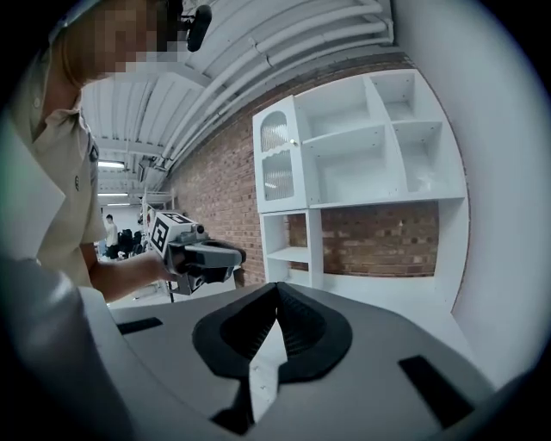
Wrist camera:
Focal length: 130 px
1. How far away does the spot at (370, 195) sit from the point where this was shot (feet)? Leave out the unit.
2.1
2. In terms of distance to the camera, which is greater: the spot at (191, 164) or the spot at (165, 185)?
spot at (165, 185)
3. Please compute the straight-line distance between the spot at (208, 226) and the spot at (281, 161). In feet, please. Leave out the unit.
4.9
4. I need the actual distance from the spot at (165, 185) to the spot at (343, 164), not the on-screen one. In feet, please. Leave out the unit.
14.5
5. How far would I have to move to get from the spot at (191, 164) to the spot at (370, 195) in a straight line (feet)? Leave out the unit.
8.5
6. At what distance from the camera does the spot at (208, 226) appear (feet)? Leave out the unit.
5.6
